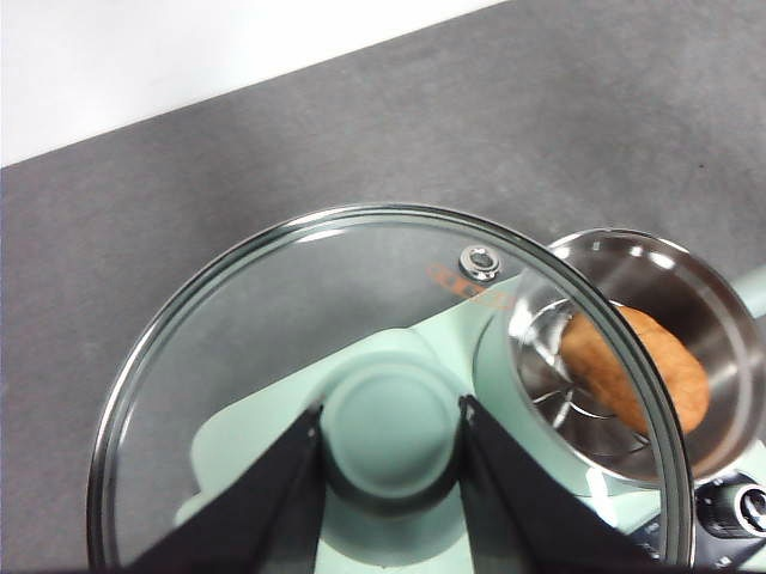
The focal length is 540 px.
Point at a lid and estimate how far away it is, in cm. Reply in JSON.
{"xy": [360, 310], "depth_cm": 45.0}
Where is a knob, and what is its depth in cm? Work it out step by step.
Location: (730, 508)
Opposite edges: (731, 484), (731, 537)
Span in pixels = 537 − 484 = 53 px
Physical span ≈ 3.3 cm
Depth = focal length × physical span / span in pixels = 540 × 3.3 / 53 = 33.6 cm
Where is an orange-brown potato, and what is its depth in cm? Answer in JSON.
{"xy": [589, 358], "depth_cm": 32.2}
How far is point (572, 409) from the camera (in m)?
0.330
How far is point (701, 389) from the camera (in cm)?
31.9
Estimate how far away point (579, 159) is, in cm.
55.3
